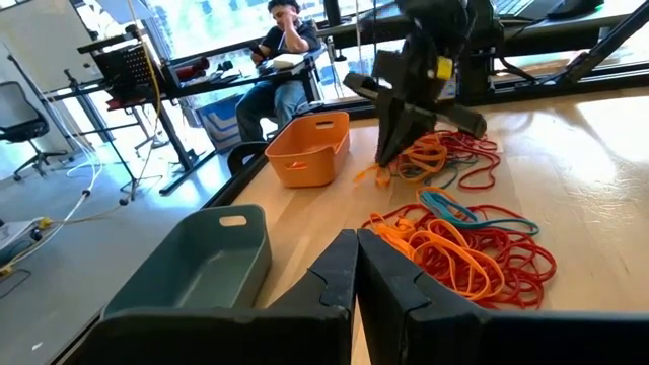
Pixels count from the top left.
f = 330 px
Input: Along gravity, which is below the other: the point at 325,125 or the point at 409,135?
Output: the point at 325,125
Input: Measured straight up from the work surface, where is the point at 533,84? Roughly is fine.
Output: 2cm
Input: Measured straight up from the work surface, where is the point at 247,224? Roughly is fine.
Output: 4cm
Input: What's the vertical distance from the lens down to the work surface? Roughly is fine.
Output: 23cm
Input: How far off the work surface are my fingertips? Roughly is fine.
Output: 16cm
